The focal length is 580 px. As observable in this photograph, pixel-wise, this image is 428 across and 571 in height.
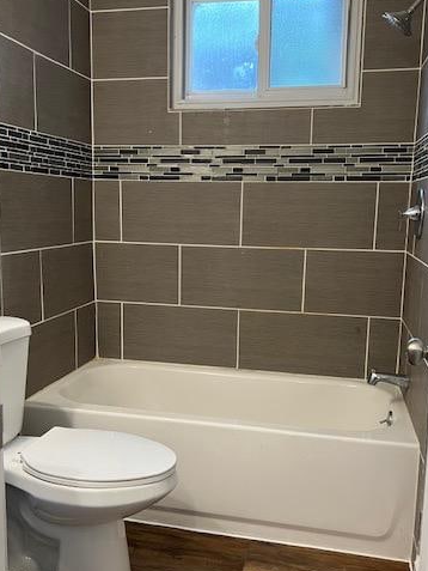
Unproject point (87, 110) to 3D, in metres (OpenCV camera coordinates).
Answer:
(-0.60, -0.83, 2.77)

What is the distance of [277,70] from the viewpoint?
2.67m

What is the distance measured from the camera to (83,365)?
9.29 feet

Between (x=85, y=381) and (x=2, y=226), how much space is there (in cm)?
93

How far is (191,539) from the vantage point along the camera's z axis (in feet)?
7.20

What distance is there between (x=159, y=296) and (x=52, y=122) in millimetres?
949

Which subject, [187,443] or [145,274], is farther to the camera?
[145,274]

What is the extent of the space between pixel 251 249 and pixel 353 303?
530 millimetres

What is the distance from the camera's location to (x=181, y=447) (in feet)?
7.28

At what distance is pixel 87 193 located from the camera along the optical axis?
111 inches

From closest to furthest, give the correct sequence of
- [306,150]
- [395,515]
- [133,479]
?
[133,479], [395,515], [306,150]

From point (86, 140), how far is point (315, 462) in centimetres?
177

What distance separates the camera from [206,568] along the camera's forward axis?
2.01 meters

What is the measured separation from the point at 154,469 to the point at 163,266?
130 centimetres

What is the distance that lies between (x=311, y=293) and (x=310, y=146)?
0.67 metres

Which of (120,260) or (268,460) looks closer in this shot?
(268,460)

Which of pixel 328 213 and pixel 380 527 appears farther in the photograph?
pixel 328 213

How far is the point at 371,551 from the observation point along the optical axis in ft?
6.90

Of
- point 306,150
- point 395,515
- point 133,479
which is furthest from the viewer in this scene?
point 306,150

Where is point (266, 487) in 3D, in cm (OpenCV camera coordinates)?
(19, 75, 215)

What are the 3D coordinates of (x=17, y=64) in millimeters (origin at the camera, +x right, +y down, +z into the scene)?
(-733, -823, 2167)

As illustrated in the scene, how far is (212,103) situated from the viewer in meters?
2.71

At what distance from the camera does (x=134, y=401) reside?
2876 millimetres
